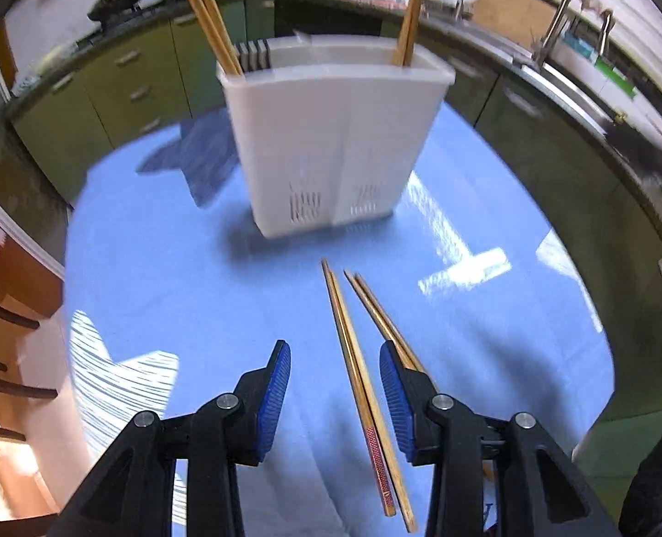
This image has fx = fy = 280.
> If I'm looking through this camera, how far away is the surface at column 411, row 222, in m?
I'd estimate 0.282 m.
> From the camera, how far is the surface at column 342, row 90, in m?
The camera is 0.135 m from the surface at column 342, row 90.
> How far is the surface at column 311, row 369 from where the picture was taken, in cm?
20.9 cm or so.
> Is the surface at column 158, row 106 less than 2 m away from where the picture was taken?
Yes.
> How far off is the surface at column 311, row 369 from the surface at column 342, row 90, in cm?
I get 19.3 cm.
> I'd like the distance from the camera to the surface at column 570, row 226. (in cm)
Its depth is about 57.3 cm.
